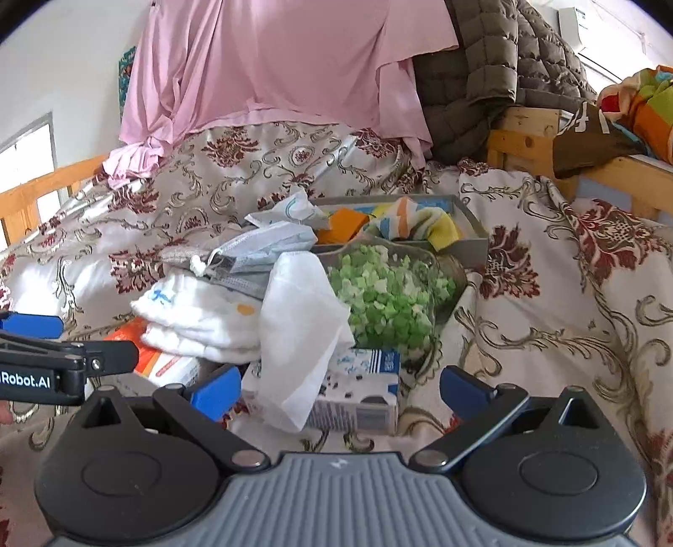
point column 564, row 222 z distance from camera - 31.2 centimetres
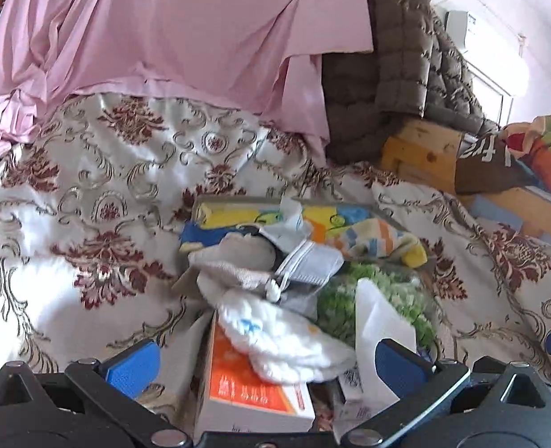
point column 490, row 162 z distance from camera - 58.4 centimetres
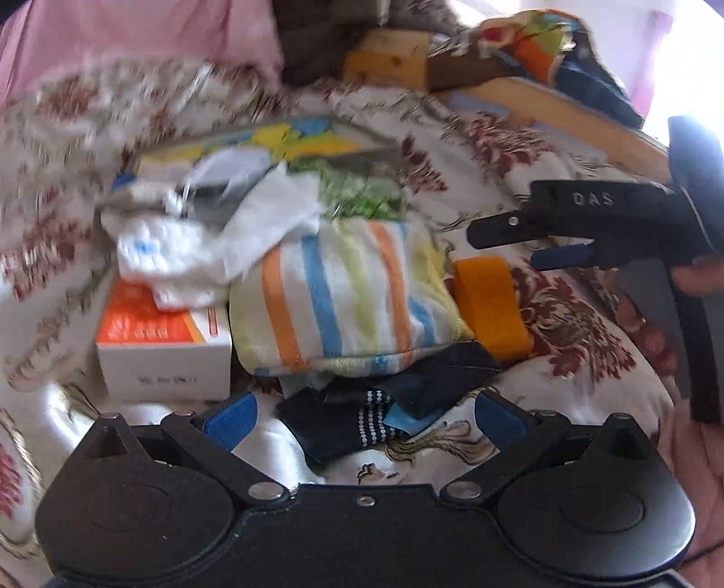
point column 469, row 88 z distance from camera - 51.1 centimetres
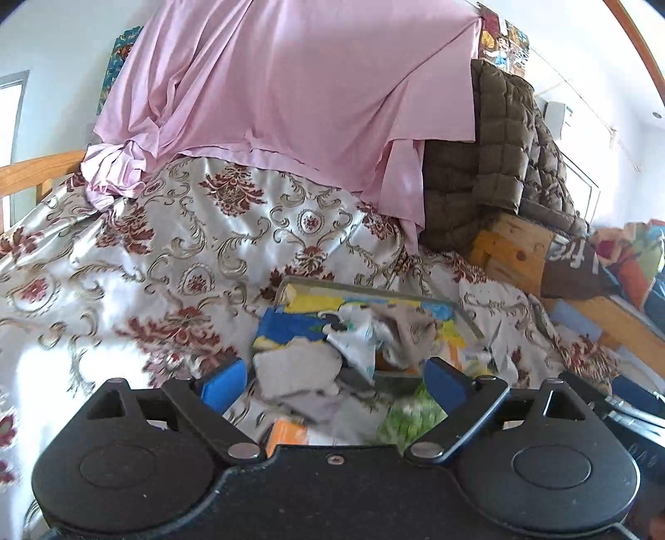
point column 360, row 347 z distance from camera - 34.3 centimetres
